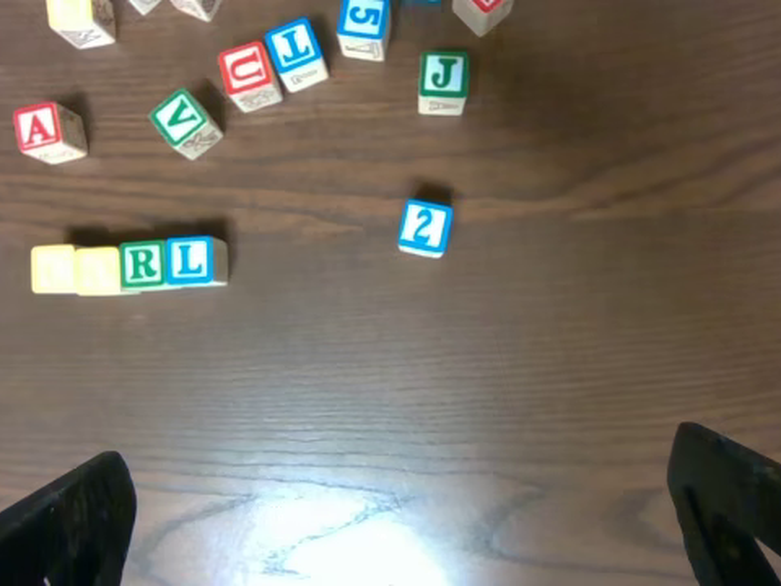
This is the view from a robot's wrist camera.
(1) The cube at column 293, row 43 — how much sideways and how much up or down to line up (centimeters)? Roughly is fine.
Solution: 6 cm left and 8 cm up
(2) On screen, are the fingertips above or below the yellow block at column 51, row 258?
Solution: below
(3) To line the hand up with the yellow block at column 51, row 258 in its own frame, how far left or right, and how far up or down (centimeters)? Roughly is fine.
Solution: 22 cm left and 5 cm down
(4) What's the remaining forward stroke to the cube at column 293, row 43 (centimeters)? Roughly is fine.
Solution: roughly 30 cm
